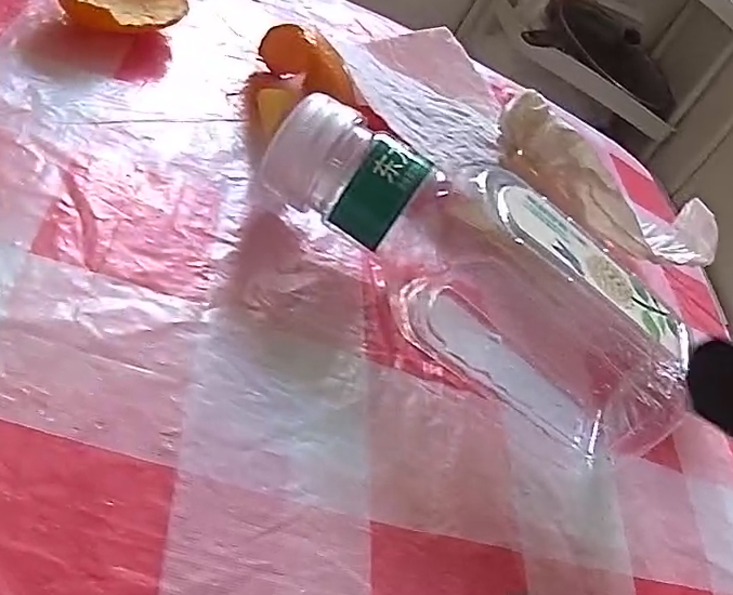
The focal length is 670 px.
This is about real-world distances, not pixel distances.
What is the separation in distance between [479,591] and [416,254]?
13.3 centimetres

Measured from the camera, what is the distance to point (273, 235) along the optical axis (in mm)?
230

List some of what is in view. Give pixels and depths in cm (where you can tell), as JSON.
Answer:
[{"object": "empty clear plastic bottle", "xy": [474, 270]}, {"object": "red-and-white checked table", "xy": [41, 498], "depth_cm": 12.9}, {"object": "white paper napkin", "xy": [426, 70], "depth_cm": 38.4}]

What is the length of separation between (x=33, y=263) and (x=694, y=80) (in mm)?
1249

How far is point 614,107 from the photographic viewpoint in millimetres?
1112

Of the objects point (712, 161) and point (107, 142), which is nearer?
point (107, 142)

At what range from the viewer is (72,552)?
0.125m

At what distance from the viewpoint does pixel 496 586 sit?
0.581ft

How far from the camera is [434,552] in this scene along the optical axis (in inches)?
6.88

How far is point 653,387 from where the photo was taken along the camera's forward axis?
20.1 cm

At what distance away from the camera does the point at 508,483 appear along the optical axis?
8.16 inches

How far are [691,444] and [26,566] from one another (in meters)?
0.284

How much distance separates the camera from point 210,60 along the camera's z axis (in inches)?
11.62

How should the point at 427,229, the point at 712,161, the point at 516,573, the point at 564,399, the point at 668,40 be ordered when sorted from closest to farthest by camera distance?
the point at 516,573, the point at 427,229, the point at 564,399, the point at 712,161, the point at 668,40

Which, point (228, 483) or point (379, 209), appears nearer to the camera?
point (228, 483)

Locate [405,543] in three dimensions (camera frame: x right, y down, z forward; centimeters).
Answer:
(1.2, 6.5, 17.1)

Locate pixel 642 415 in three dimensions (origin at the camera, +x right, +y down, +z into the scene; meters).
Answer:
(0.092, 0.035, 0.205)

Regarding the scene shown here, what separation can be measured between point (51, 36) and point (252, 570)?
0.781 feet
